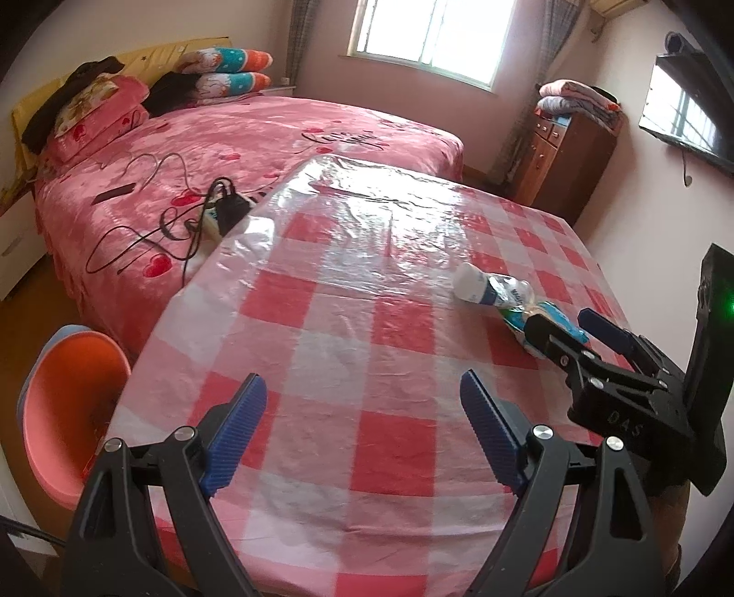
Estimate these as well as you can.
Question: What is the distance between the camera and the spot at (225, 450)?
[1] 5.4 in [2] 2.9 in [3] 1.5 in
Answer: 2

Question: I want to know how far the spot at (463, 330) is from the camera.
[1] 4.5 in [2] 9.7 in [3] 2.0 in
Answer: 2

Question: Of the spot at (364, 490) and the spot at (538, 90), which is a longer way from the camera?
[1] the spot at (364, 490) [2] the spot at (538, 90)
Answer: 2

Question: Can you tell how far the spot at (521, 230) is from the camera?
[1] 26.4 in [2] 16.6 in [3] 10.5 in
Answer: 2

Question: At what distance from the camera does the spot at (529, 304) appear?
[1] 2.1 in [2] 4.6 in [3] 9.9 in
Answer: 3

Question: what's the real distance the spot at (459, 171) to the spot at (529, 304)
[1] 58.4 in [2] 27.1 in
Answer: 1

